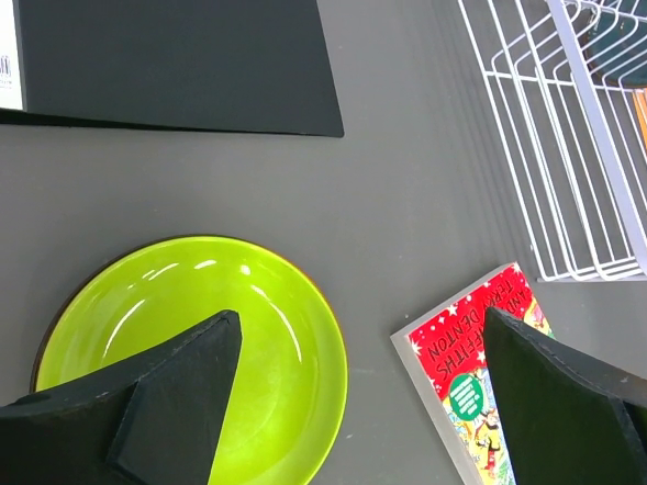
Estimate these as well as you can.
After going 0.023 meters forward, am I still short of the lime green plate located at <283, 373>? Return a boolean. true
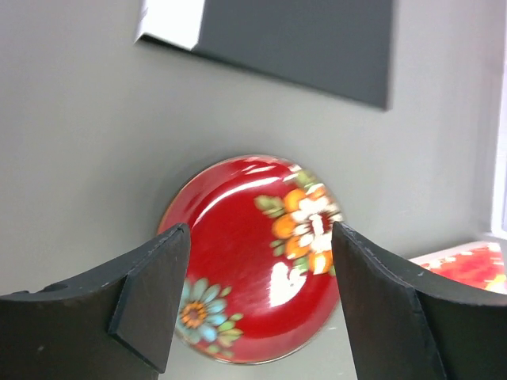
After going 0.09 meters forward, am I still short of the dark red plate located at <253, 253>? Return a boolean. false
